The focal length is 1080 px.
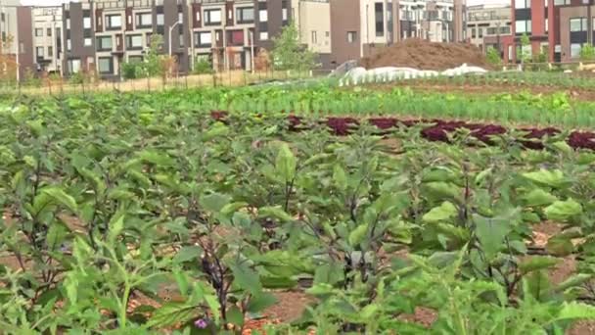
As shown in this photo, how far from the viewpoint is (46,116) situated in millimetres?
10438

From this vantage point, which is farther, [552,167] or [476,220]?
[552,167]

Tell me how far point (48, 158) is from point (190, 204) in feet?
5.51

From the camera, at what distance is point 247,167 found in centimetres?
557

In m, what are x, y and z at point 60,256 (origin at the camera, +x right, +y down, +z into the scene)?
(-0.85, 0.32, 3.90)

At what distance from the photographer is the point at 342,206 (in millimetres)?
4258

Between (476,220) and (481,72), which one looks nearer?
(476,220)

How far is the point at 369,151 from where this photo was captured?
6004 mm

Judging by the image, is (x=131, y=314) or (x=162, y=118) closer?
(x=131, y=314)

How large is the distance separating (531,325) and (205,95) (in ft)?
68.9

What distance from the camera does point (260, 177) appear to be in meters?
5.35

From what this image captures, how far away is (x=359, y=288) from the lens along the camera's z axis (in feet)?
9.53

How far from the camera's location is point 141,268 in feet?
10.6

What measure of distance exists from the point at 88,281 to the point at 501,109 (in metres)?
12.4

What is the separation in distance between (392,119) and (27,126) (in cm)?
814

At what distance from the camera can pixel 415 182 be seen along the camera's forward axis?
527cm

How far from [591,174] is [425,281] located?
210 centimetres

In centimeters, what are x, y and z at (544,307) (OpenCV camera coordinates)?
(60, 34, 265)

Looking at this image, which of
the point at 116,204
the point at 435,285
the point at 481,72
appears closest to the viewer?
the point at 435,285

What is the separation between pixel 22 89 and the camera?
3775 centimetres

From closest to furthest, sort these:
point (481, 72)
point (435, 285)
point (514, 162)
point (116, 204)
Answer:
point (435, 285)
point (116, 204)
point (514, 162)
point (481, 72)

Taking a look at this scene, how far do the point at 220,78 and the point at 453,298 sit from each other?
35.9 meters

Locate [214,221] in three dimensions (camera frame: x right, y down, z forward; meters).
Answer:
(-0.30, 0.19, 3.88)
